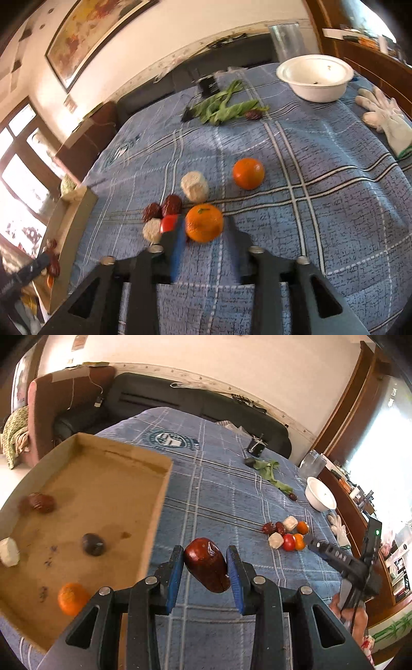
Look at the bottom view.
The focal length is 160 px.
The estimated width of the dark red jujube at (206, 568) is 1.1 inches.
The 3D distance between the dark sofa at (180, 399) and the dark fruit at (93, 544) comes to 52.7 inches.
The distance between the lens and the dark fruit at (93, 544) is 5.0 inches.
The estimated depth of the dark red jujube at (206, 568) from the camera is 4.2 inches.
